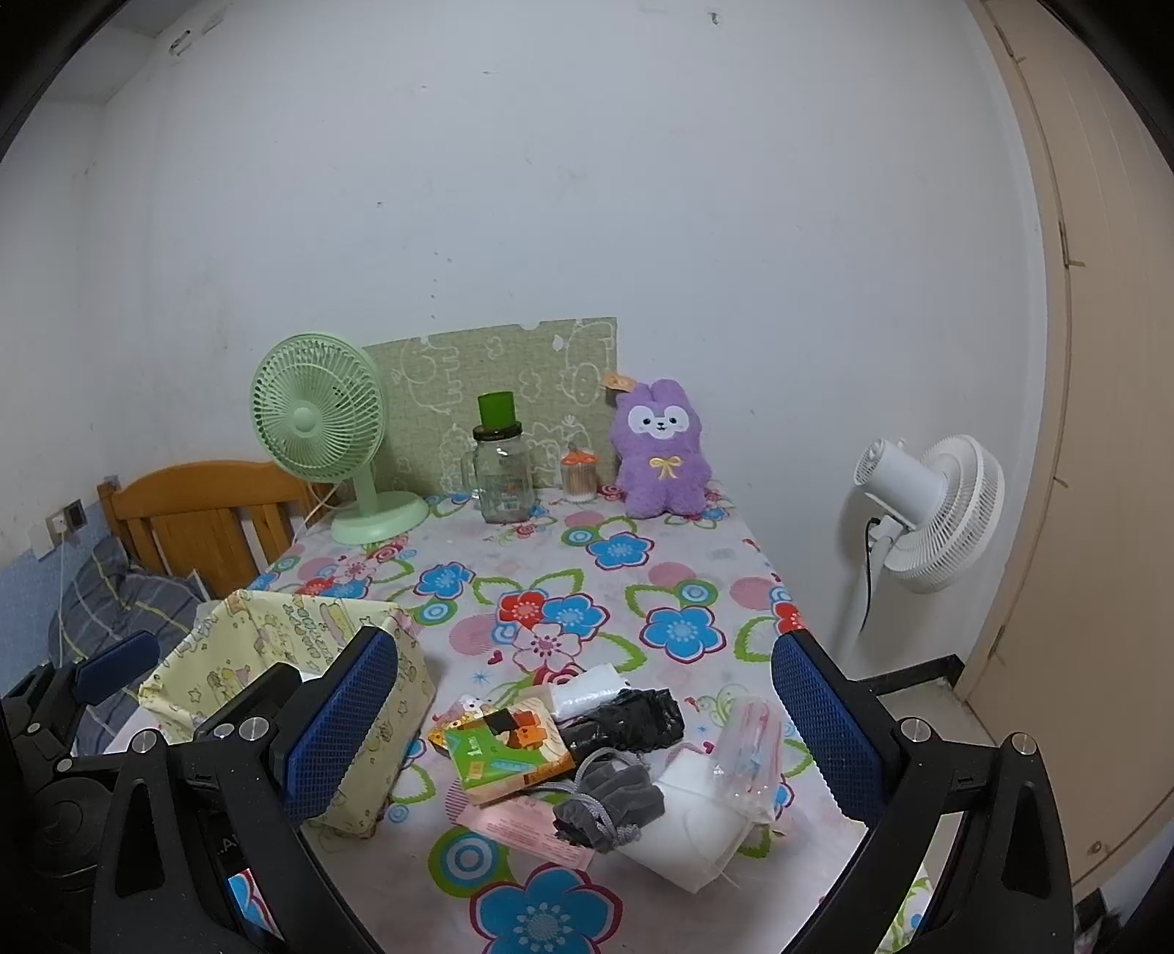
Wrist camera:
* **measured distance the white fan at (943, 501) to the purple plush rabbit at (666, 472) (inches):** 18.9
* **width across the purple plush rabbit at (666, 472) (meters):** 0.121
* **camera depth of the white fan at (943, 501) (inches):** 22.4
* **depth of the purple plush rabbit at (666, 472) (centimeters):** 63.6
